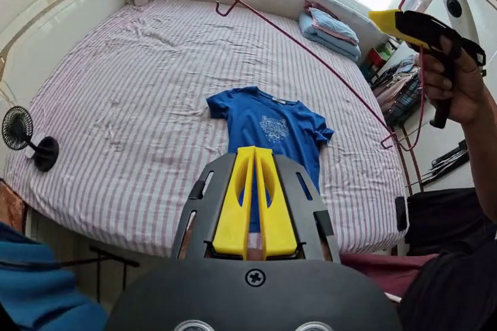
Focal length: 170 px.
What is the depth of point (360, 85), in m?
1.230
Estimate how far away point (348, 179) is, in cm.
76.7
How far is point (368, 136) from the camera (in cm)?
94.9
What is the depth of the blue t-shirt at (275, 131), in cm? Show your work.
Real span ≈ 58.8 cm
Opposite edges: (207, 102), (319, 150)
Span in pixels = sqrt((319 - 207)^2 + (150 - 102)^2) = 122 px
Depth = focal length * real span / span in pixels = 170 * 58.8 / 122 = 81.9 cm
